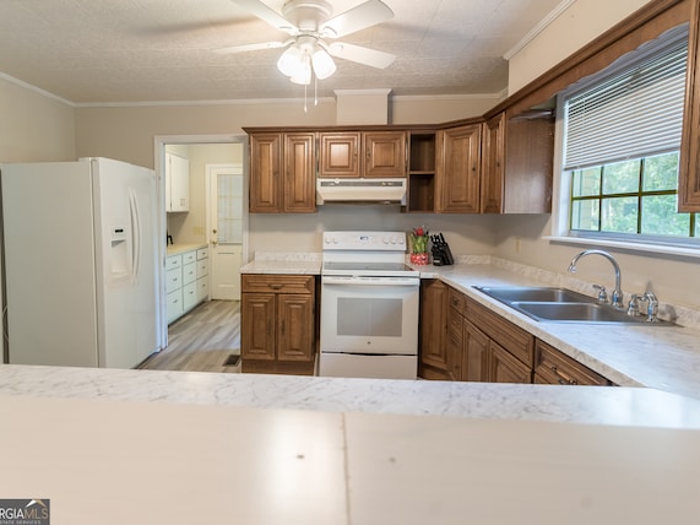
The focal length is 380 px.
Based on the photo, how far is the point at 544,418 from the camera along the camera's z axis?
0.64 metres

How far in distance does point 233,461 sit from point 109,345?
3071 millimetres

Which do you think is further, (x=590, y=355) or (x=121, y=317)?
(x=121, y=317)

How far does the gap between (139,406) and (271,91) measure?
3373 millimetres

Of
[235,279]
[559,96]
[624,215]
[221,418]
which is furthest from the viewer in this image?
[235,279]

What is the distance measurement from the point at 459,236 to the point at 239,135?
91.0 inches

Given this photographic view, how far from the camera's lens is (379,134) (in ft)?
10.7

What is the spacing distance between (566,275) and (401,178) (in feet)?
4.96

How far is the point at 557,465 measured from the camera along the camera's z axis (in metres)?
0.43

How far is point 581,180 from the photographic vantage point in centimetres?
246

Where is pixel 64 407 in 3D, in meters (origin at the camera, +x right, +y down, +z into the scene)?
(-0.42, 0.22, 0.59)

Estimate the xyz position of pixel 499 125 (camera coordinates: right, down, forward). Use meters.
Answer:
(1.07, -0.97, 2.69)

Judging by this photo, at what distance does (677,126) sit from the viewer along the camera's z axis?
164 centimetres

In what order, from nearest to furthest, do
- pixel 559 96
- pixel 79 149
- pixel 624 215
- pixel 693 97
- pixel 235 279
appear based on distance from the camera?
pixel 693 97 → pixel 624 215 → pixel 559 96 → pixel 79 149 → pixel 235 279

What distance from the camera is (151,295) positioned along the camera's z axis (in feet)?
11.8

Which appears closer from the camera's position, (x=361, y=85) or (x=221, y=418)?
(x=221, y=418)

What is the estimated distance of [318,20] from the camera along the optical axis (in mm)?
1971

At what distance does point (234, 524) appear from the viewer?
353mm

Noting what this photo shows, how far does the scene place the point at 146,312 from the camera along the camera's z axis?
3.50 metres

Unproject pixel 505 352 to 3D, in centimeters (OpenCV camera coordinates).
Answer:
(78, 45, 189)

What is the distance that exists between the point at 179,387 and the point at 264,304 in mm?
2476

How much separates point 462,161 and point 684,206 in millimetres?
2015

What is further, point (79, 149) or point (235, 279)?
point (235, 279)
